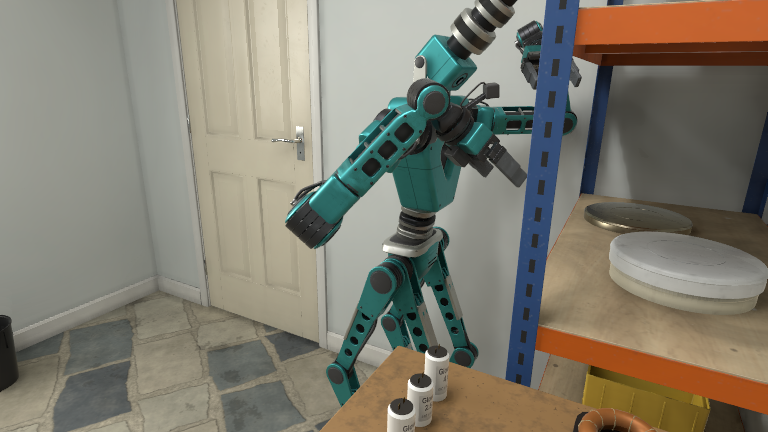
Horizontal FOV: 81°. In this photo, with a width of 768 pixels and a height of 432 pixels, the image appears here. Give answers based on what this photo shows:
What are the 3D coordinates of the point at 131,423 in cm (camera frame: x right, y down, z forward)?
(-97.7, 80.3, 173.4)

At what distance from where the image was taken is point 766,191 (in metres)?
1.18

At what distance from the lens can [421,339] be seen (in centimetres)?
124.7

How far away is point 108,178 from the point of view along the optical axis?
2.44m

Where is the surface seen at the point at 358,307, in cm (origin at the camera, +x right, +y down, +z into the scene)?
(-7.0, 25.0, 122.3)

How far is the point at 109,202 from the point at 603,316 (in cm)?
257.8

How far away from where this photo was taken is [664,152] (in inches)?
52.67

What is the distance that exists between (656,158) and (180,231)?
235.2 cm

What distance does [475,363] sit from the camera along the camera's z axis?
184.3 centimetres

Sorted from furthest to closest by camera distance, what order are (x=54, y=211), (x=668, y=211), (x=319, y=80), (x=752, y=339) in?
(x=54, y=211) > (x=319, y=80) > (x=668, y=211) > (x=752, y=339)

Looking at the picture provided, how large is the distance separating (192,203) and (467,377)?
217.4cm

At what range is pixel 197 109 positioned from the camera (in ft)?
7.40

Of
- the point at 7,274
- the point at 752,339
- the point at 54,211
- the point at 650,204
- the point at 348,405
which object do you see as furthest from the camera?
the point at 54,211

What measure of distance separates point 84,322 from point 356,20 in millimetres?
2142

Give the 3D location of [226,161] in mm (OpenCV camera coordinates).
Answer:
(-791, -274, 2251)

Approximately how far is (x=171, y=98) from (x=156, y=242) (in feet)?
2.98

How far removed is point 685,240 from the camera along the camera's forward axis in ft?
2.72

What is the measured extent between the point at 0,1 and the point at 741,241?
9.163ft

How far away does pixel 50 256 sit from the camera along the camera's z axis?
2248mm

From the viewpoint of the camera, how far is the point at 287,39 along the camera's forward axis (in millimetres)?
1902

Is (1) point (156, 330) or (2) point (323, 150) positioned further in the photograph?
(1) point (156, 330)

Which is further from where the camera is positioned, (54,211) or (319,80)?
(54,211)

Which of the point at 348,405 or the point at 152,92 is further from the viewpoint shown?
the point at 152,92
